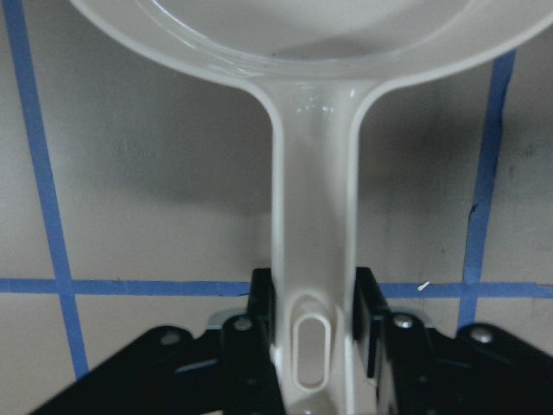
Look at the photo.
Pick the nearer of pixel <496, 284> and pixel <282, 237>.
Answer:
pixel <282, 237>
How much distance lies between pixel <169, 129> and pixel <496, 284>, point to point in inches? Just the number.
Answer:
7.9
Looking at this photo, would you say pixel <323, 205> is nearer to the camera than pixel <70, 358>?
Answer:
Yes.
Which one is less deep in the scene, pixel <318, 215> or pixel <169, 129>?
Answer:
pixel <318, 215>
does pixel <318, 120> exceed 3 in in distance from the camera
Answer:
Yes.
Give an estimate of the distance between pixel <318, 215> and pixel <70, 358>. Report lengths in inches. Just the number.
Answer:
7.7
